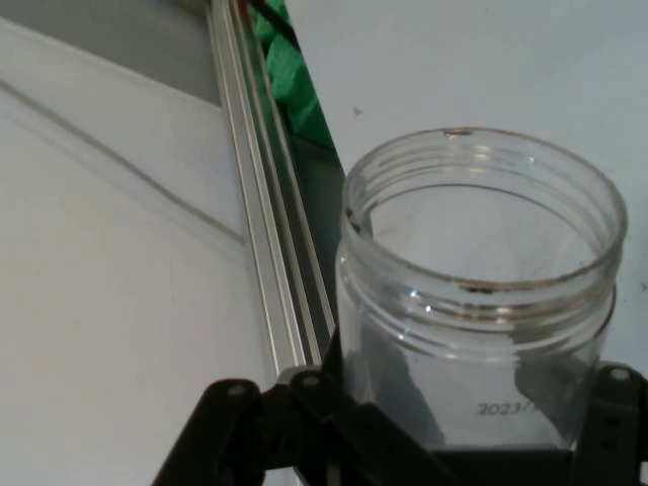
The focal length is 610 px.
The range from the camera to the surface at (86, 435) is forty-eight centimetres.
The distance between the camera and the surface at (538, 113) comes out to thirty-nine centimetres.
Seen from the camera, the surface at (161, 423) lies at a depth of fifty-two centimetres.
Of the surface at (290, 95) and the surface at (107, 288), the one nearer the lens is the surface at (107, 288).
